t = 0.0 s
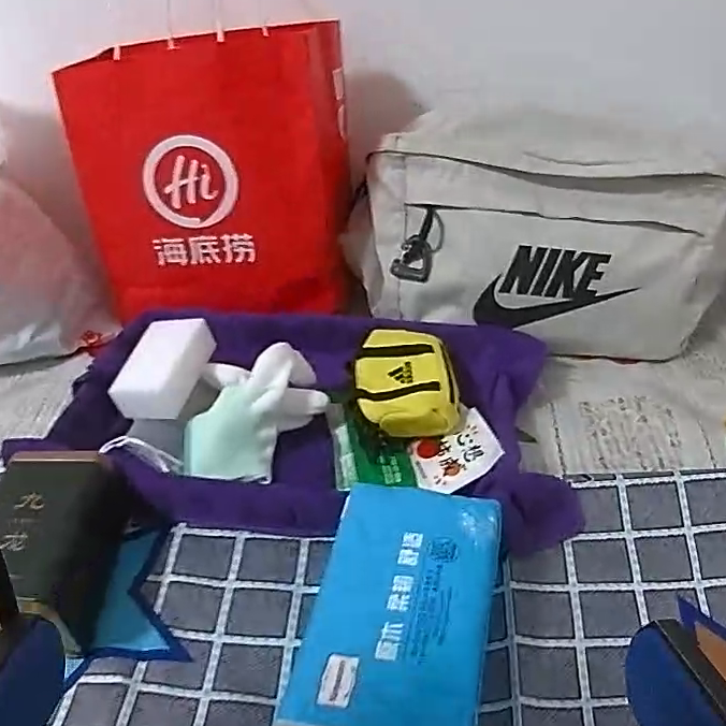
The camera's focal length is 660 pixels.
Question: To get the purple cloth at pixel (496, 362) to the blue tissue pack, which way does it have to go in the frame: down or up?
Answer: down

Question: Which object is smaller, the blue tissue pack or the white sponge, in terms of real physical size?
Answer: white sponge

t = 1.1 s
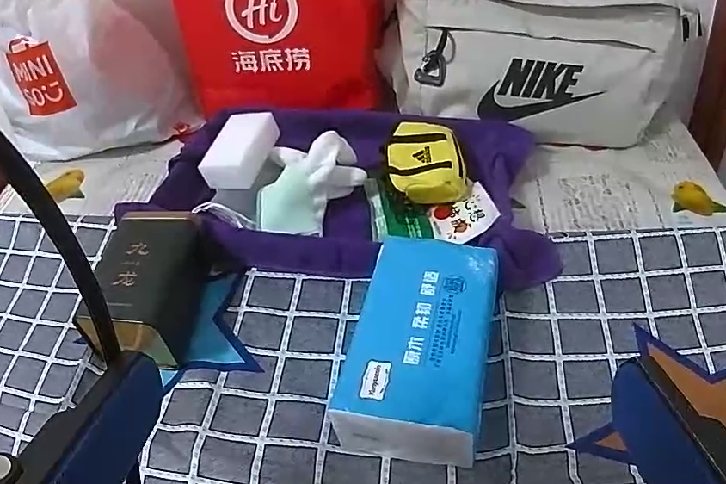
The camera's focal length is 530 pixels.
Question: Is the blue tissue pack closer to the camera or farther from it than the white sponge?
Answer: closer

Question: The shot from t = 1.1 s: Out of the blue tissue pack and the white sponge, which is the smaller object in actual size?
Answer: white sponge

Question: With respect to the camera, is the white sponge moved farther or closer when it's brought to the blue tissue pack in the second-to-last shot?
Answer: closer

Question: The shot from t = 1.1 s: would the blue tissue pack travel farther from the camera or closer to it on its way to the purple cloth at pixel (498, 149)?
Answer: farther

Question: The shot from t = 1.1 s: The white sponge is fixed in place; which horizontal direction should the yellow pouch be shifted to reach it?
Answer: left

